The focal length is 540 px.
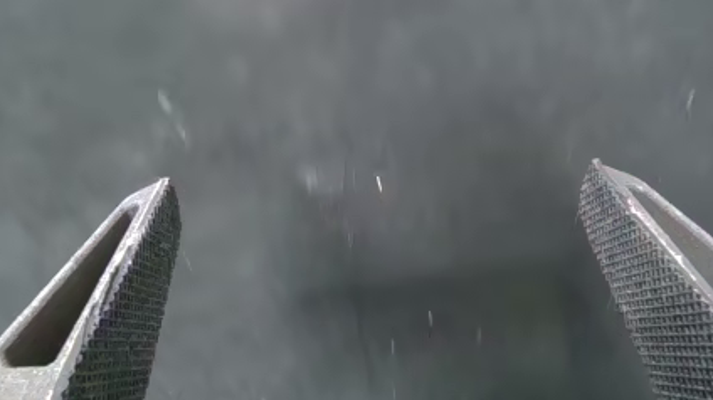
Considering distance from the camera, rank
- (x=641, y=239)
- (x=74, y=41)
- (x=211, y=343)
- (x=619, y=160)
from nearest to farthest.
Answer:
(x=641, y=239) → (x=211, y=343) → (x=619, y=160) → (x=74, y=41)

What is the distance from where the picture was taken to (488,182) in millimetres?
236

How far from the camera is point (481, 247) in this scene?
0.224 meters

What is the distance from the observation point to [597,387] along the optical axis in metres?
0.200

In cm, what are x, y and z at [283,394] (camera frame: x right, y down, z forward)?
(-2.8, 7.4, 20.3)

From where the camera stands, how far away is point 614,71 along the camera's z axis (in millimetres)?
256

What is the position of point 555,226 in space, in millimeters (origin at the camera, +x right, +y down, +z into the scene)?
(82, 11, 226)

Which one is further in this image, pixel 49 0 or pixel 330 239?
pixel 49 0

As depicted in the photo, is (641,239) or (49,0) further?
(49,0)

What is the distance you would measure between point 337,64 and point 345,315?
12.3 centimetres

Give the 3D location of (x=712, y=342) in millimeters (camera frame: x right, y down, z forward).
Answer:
(49, 20, 76)

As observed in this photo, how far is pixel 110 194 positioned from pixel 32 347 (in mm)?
178

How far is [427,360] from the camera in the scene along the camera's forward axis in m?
0.206

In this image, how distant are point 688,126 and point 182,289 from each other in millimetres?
229

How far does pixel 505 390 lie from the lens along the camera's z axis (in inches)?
7.91

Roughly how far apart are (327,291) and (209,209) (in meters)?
0.065

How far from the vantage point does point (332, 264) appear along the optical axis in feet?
0.734

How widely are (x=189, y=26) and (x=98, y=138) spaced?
0.250 feet

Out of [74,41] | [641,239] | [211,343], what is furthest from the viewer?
[74,41]

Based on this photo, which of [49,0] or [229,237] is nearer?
[229,237]

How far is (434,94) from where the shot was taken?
25.6 cm

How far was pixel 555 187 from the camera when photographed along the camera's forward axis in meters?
0.233

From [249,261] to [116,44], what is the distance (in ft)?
0.473
